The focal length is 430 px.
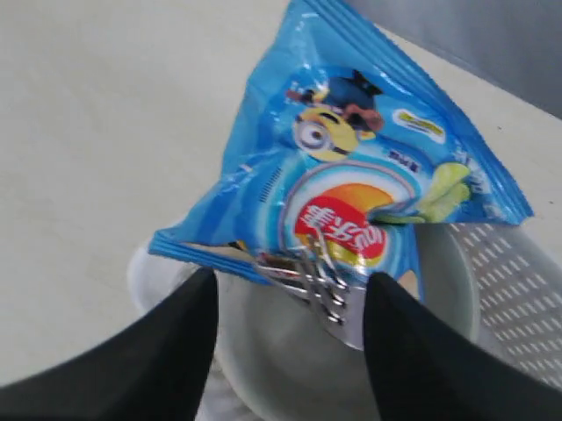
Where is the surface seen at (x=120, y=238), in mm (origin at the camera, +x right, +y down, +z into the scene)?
(-105, 29, 286)

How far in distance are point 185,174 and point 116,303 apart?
9.4 cm

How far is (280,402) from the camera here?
0.654 feet

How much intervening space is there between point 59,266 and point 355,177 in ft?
0.722

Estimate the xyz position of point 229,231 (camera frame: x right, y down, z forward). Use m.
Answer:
(-0.019, 0.015, 0.163)

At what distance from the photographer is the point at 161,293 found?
0.630 ft

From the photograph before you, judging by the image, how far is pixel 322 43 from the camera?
151mm

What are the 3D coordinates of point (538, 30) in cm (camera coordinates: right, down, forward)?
(35.3, -22.3, 59.6)

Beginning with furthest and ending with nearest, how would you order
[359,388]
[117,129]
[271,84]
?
[117,129] > [359,388] > [271,84]

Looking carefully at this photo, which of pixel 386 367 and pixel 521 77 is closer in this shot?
pixel 386 367

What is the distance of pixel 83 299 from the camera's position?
27.1 cm

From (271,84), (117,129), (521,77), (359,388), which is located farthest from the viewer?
(521,77)

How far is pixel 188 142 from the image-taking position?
0.313 metres

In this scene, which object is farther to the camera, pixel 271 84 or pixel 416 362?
pixel 271 84

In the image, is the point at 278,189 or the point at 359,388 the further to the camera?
the point at 359,388

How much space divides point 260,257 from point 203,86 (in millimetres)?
208

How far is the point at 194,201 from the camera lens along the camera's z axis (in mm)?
294

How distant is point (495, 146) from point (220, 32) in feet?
0.740

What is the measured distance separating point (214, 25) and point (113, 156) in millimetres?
136

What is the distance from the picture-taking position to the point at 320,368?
236 millimetres

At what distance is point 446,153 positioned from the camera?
6.23 inches

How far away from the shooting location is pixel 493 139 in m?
0.299
